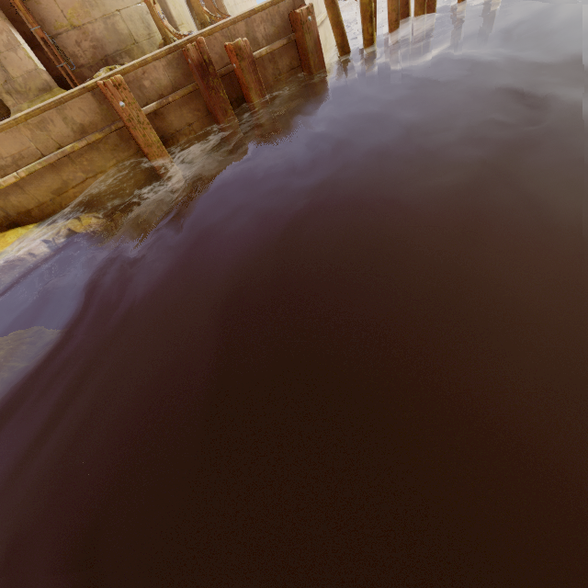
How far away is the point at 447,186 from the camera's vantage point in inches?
153

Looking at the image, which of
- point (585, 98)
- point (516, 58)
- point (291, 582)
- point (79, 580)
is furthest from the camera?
point (516, 58)

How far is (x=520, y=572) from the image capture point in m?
1.48

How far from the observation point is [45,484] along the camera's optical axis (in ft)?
8.95

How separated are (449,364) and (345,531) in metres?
1.37

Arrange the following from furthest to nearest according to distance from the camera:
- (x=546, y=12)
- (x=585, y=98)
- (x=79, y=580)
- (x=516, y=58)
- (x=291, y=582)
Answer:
1. (x=546, y=12)
2. (x=516, y=58)
3. (x=585, y=98)
4. (x=79, y=580)
5. (x=291, y=582)

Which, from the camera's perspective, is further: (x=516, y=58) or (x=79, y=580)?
(x=516, y=58)

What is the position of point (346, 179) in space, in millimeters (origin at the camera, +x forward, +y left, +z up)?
(4910, -882, 1910)

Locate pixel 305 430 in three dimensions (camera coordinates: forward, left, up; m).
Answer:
(2.30, -0.09, -1.07)

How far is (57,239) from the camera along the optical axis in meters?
5.61

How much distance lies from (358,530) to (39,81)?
9.68 metres

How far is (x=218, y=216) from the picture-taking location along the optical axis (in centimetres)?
555

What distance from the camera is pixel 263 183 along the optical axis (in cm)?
595

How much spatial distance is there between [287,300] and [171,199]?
5.11 m

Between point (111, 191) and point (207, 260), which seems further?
point (111, 191)

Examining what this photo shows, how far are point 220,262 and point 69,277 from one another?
3.65 meters

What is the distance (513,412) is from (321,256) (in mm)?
2445

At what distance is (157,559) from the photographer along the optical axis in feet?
6.64

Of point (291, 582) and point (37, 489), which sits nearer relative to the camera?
point (291, 582)

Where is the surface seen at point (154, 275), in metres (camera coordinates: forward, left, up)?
(4.78, 2.26, 0.31)

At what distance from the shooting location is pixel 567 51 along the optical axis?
5.58 meters

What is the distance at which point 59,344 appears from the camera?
12.1 ft

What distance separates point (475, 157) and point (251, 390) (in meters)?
4.32
